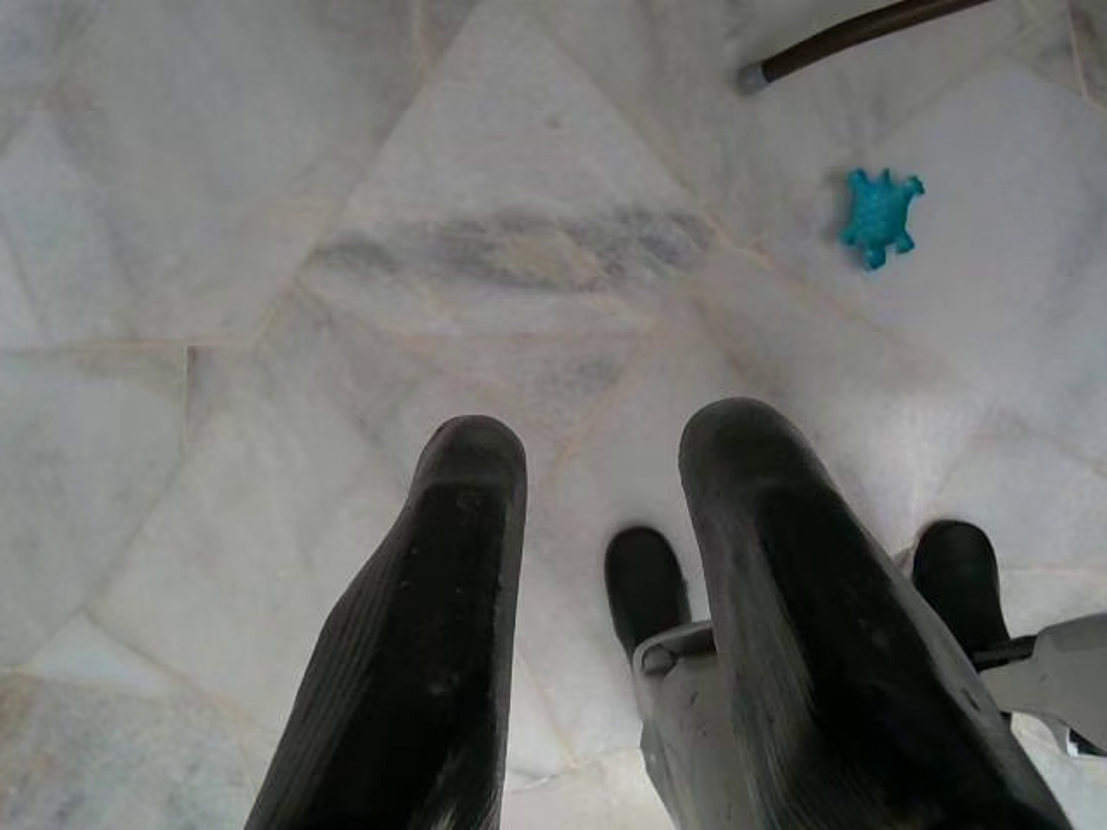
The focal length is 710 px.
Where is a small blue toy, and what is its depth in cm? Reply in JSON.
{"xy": [877, 217], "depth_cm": 62.9}
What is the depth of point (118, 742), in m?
0.656
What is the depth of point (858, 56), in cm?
65.0
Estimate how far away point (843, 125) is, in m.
0.648
